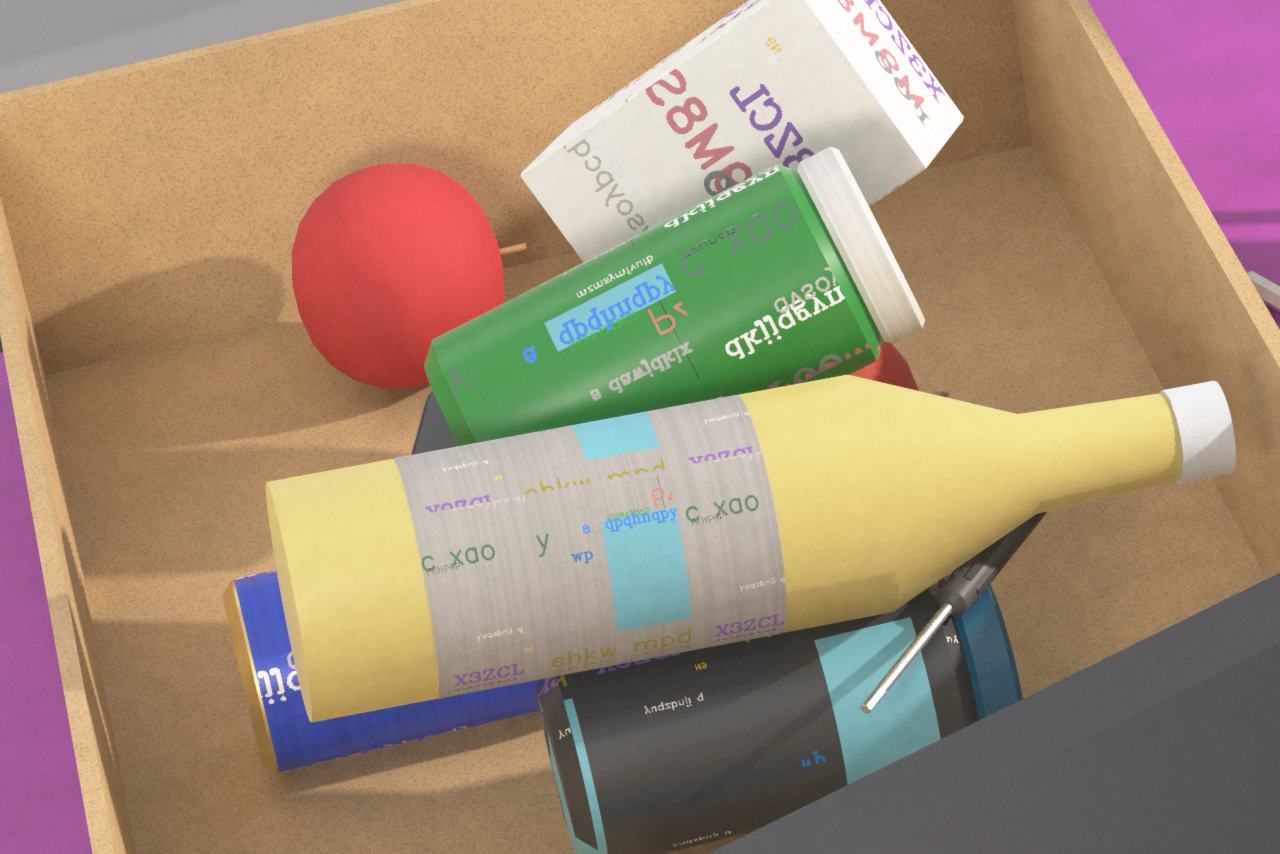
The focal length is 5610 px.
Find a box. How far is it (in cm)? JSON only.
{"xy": [746, 118], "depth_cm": 188.9}
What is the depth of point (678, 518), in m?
1.719
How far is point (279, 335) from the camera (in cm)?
212.0
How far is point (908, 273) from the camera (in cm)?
208.5
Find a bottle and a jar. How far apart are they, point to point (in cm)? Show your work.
Bottle: pixel (684, 528), depth ≈ 171.9 cm
Jar: pixel (761, 723), depth ≈ 176.1 cm
Difference in the image plane ≈ 6.7 cm
Depth difference = 176.1 - 171.9 = 4.2 cm
Straight-line distance = √(difference in the image plane² + depth difference²) = √(6.7² + 4.2²) = 7.9 cm
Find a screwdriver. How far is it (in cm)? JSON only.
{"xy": [958, 598], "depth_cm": 176.6}
